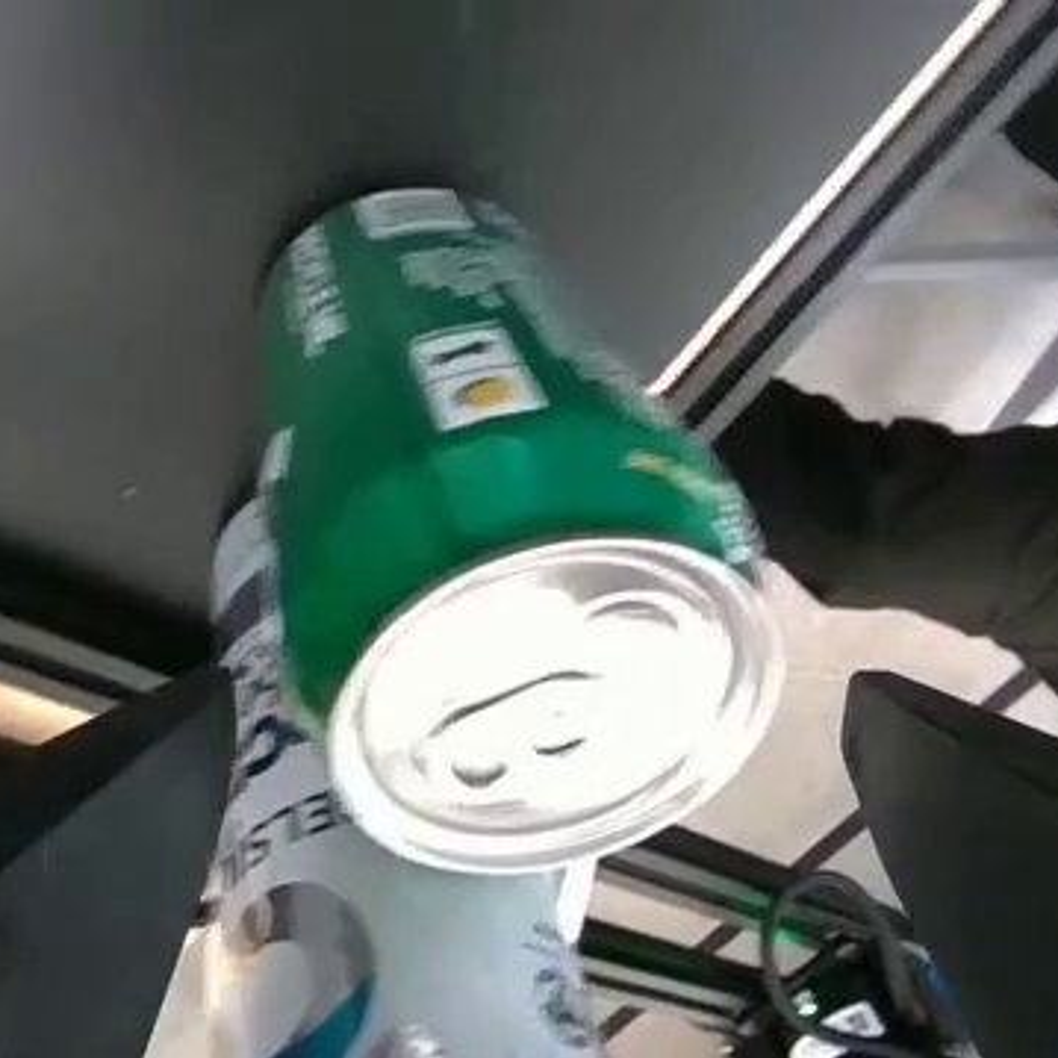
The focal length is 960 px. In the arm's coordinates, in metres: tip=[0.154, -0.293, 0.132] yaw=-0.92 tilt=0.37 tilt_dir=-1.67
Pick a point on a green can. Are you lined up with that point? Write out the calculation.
Green can: at (502, 593)
Spot straight below the gripper: (529, 684)
Offset right in the image: about -0.003 m
Offset up in the image: about 0.014 m
Image right, in the arm's axes = (cos(yaw), sin(yaw)) = (cos(-0.92), sin(-0.92)) = (0.606, -0.796)
Image up, in the arm's axes = (-sin(yaw), cos(yaw)) = (0.796, 0.606)
Move = offset right * image right + offset up * image up = -0.003 * (0.606, -0.796) + 0.014 * (0.796, 0.606) = (0.009, 0.011) m
Target = tip + move = (0.154, -0.293) + (0.009, 0.011) = (0.163, -0.282) m
Length of the move = sqrt(0.009^2 + 0.011^2) = 0.014 m
Lined up (within 0.02 m)? 0.014 < 0.02, so yes
